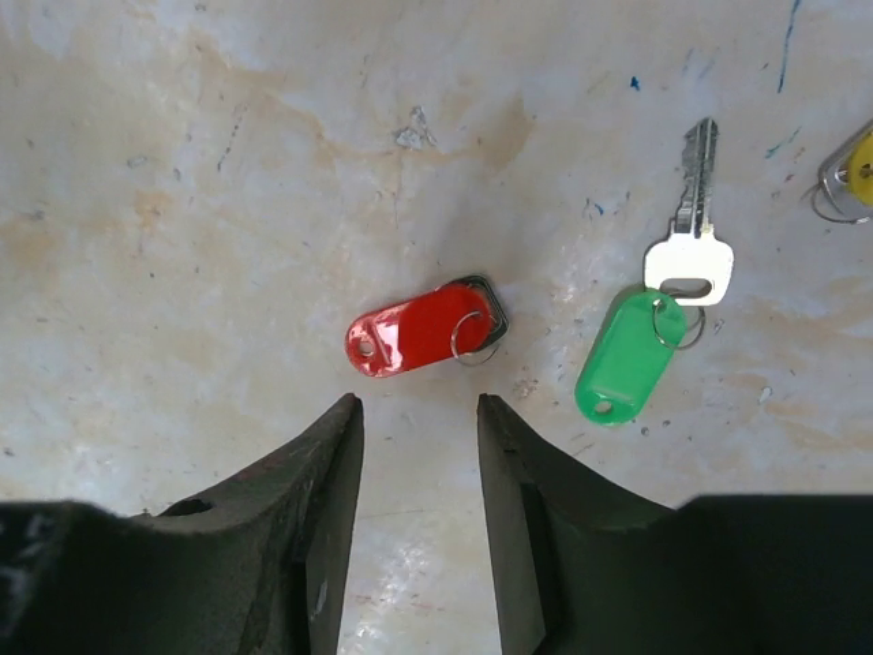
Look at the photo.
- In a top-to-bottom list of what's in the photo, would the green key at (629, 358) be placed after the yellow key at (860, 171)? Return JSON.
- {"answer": "yes"}
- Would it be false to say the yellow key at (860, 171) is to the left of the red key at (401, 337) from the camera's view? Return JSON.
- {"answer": "yes"}
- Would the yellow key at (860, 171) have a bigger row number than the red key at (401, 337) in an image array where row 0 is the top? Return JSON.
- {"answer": "no"}
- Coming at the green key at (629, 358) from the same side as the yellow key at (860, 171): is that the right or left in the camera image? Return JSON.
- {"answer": "right"}
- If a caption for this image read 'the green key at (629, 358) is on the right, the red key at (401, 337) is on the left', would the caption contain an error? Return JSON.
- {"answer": "no"}
